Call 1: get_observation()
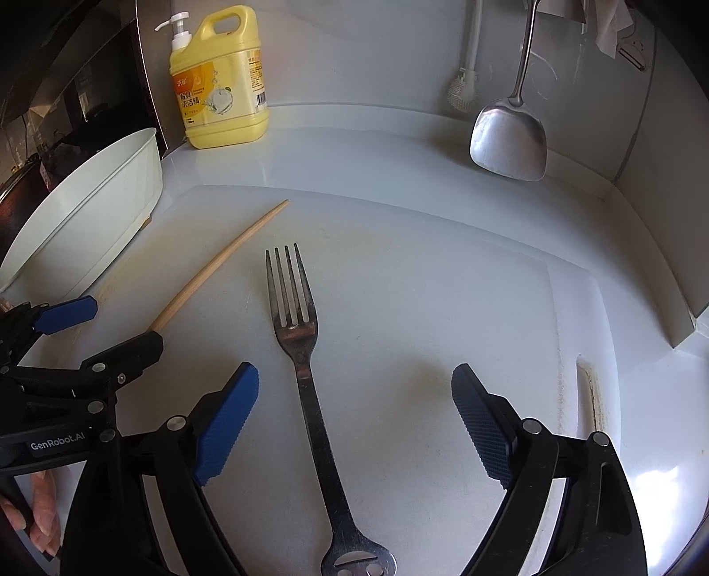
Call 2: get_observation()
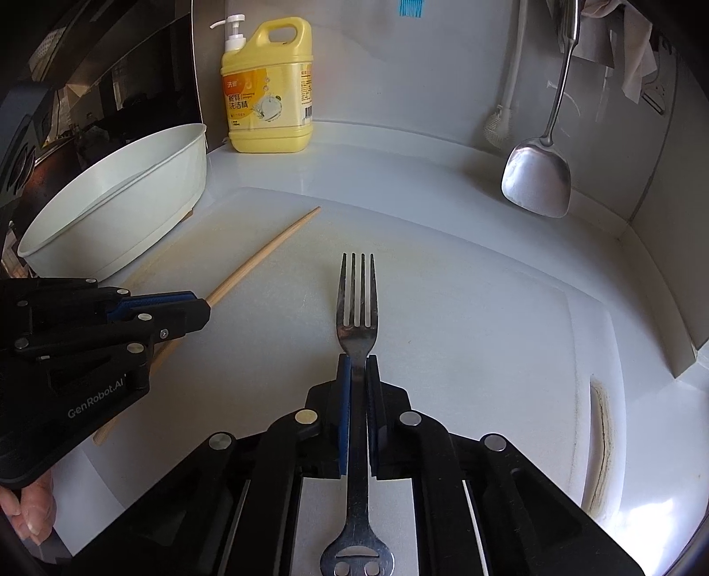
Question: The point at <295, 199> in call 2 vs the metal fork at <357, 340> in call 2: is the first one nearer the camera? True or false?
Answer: False.

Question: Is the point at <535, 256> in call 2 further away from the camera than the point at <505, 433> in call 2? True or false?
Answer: True.

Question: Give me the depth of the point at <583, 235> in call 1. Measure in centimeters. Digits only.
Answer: 21.1

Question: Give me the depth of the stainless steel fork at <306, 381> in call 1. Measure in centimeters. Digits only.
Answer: 11.8

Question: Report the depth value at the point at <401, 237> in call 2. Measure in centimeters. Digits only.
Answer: 20.5

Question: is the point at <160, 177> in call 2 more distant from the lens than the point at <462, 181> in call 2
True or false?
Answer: False.

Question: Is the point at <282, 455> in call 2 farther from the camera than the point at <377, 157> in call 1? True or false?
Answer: False.

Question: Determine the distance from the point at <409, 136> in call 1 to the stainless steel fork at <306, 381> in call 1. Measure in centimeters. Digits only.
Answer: 34.6

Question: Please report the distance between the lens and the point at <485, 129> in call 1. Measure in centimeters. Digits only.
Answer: 22.8

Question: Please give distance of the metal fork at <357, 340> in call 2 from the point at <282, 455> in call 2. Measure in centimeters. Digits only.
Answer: 8.6

